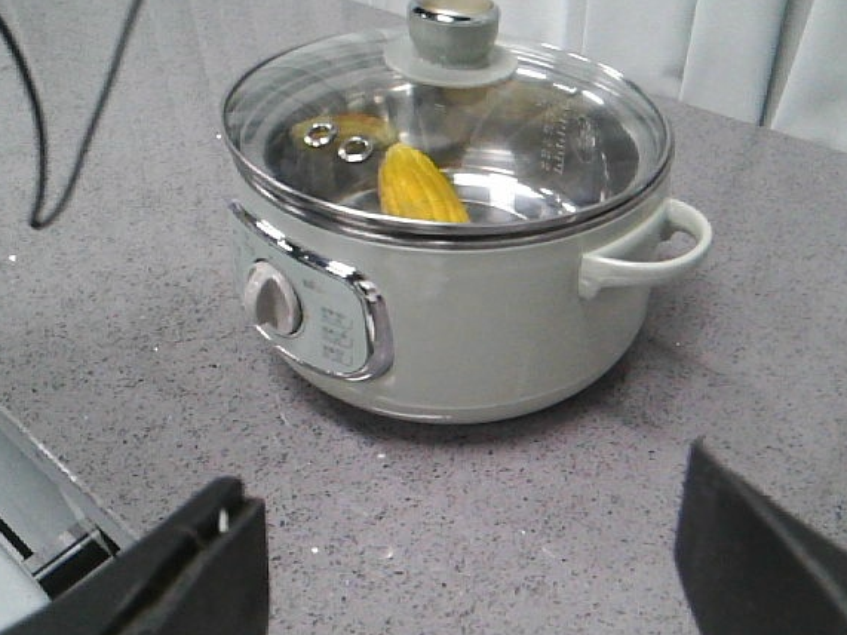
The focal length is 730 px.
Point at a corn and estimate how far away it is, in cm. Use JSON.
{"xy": [417, 192], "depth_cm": 43.0}
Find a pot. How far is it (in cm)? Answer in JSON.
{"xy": [485, 318], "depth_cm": 33.9}
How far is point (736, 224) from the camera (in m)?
0.58
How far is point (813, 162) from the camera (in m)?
0.66
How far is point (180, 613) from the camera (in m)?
0.09
